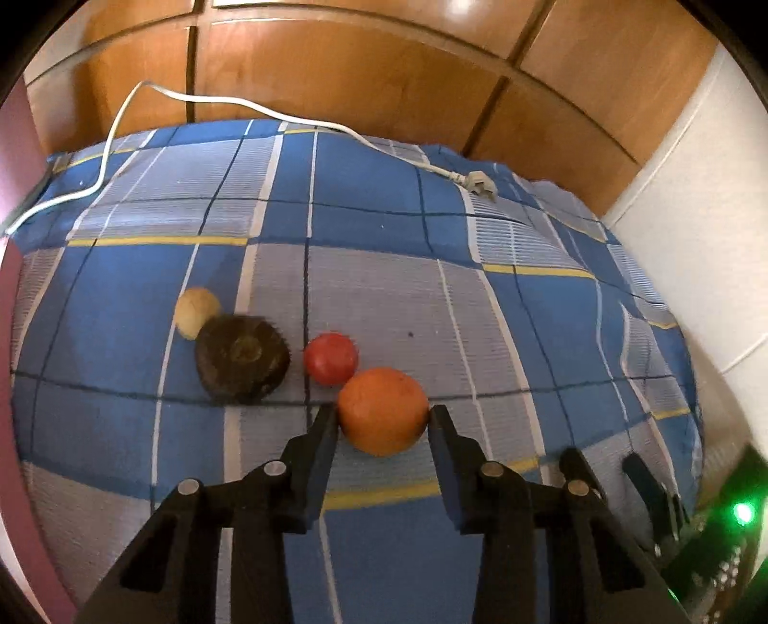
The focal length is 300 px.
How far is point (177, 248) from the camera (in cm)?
15.3
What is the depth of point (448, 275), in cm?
20.8
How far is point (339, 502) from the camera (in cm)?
11.3
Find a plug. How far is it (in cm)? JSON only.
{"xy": [480, 185], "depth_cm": 27.1}
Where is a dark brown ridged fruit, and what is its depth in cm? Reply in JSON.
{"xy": [243, 357], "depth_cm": 11.5}
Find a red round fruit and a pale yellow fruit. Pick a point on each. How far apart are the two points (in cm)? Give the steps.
Red round fruit: pixel (331, 359), depth ≈ 12.8 cm
Pale yellow fruit: pixel (196, 312), depth ≈ 11.8 cm
Difference across the image ≈ 6.8 cm
Depth difference = 12.8 - 11.8 = 1.0 cm
Distance = sqrt(difference across the image^2 + depth difference^2) = sqrt(6.8^2 + 1.0^2) = 6.9 cm
